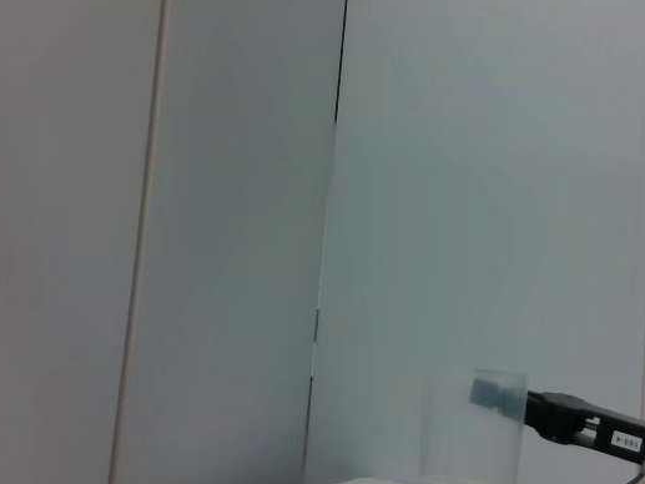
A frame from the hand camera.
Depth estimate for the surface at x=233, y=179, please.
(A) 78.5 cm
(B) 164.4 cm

A

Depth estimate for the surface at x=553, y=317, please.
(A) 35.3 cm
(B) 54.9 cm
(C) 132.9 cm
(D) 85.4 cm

D

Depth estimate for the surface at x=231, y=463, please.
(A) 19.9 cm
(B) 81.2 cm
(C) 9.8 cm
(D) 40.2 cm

B

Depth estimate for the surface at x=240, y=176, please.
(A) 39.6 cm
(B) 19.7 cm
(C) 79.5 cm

C

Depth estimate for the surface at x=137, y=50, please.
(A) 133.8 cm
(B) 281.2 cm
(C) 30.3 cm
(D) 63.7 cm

D

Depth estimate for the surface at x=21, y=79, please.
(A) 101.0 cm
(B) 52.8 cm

B

